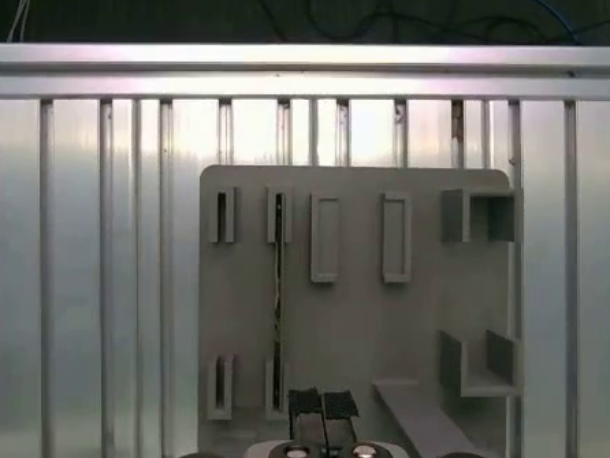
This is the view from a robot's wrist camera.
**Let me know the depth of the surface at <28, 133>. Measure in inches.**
That's 13.9 in.

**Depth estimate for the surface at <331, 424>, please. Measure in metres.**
I'd say 0.145 m.

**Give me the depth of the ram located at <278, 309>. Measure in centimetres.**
Around 35.8 cm.

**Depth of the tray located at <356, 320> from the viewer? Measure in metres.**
The depth is 0.363 m.

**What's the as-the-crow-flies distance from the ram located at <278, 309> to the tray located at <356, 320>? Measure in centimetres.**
5.2 cm

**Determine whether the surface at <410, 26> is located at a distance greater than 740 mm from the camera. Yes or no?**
Yes.

